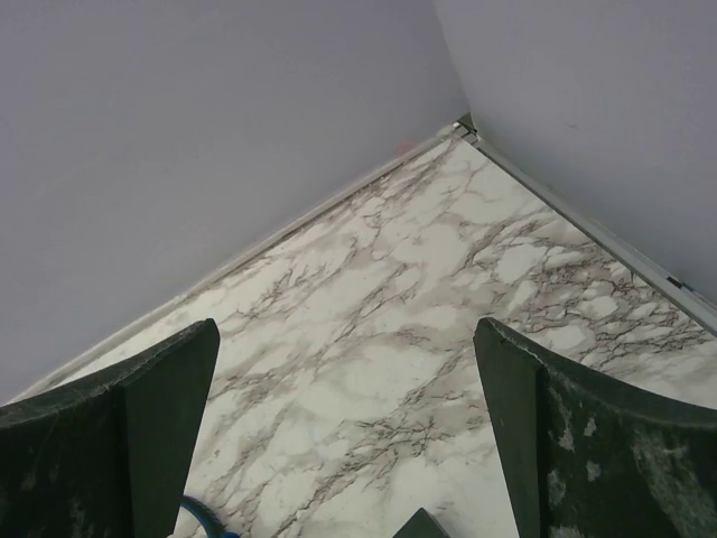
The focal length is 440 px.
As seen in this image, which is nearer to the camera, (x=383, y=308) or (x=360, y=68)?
(x=383, y=308)

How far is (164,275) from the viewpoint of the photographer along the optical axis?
70.8 cm

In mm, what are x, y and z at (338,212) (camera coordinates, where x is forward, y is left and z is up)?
(670, 35, 91)

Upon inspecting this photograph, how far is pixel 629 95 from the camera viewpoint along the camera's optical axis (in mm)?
347

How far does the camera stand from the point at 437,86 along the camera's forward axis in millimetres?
659

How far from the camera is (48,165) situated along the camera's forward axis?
55.9cm

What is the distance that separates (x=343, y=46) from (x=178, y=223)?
0.349m

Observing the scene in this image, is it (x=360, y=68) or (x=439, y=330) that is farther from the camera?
(x=360, y=68)

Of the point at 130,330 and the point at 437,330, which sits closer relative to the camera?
the point at 437,330

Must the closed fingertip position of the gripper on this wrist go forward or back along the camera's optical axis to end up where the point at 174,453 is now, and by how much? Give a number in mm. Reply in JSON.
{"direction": "back", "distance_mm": 33}

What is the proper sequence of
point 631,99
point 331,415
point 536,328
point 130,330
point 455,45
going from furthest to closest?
point 130,330 → point 455,45 → point 331,415 → point 536,328 → point 631,99

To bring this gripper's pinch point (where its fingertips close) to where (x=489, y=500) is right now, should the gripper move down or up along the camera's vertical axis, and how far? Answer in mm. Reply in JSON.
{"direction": "down", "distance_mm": 157}

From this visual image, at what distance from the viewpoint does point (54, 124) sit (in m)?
0.534

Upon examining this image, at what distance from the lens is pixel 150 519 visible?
10.3 cm

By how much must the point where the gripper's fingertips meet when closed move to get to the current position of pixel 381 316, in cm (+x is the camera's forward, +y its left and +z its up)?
(35.3, -2.8, -3.1)

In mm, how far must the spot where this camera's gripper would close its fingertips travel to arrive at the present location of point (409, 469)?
278

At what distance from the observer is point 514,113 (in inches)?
21.96

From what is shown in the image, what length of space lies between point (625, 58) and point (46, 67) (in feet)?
1.939

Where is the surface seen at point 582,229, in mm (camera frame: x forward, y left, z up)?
(470, -237, 46)

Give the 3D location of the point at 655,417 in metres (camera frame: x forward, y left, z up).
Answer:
(0.066, -0.045, -0.022)

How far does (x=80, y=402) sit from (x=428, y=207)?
53.6 centimetres

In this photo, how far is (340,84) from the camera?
614 millimetres

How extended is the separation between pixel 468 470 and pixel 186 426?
29.4cm

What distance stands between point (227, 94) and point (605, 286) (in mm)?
503

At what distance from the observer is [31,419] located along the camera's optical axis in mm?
69

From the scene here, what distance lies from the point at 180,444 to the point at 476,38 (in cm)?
56.4

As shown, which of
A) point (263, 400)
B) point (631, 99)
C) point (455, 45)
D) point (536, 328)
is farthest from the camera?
point (455, 45)
